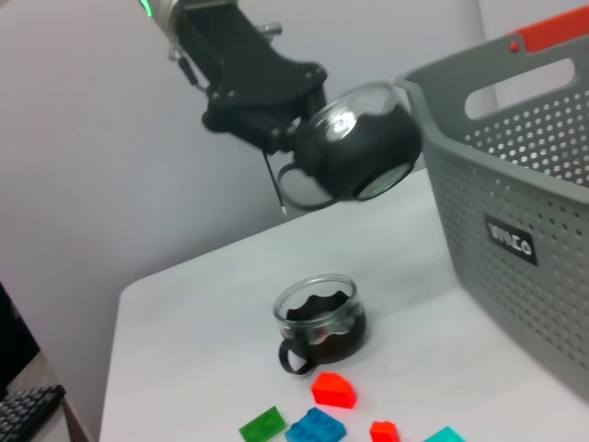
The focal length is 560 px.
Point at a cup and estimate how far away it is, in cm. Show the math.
Location: (319, 315)
Edge pixels: (281, 334), (363, 307)
Size in the image = sqrt((363 - 281)^2 + (334 - 307)^2) = 86 px
Real size: about 7.4 cm
Depth = focal length * real size / size in the image = 560 * 7.4 / 86 = 48.2 cm
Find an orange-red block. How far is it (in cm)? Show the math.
Location: (332, 390)
Edge pixels: (312, 386), (354, 392)
Size in the image = sqrt((354 - 312)^2 + (392 - 386)^2) = 42 px
Real size: about 3.3 cm
Depth = focal length * real size / size in the image = 560 * 3.3 / 42 = 44.0 cm
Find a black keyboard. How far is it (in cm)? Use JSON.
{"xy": [25, 410], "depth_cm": 93.8}
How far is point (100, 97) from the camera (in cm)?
73.5
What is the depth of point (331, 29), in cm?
77.7
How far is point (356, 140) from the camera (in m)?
0.37
